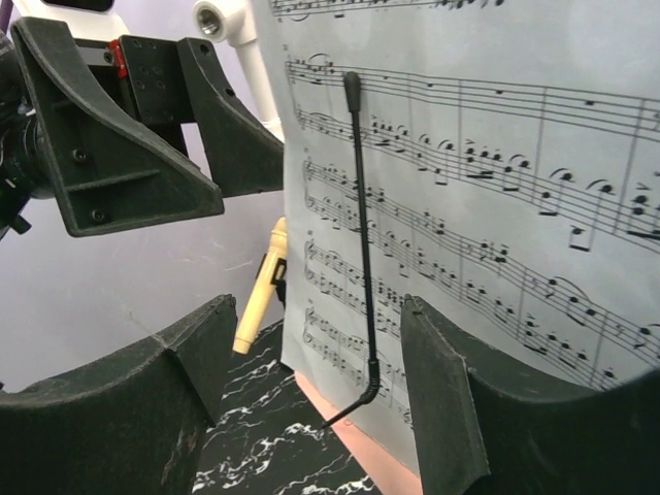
What distance is the point at 506,63 from the camera at?
0.101 m
How far away does the point at 171,118 sit from the point where this was shot?
0.269 m
Looking at this photo, would you say the point at 586,413 is nearer to the camera than the point at 201,324?
yes
Which one is closer up, the point at 147,217 or the point at 252,191?
the point at 147,217
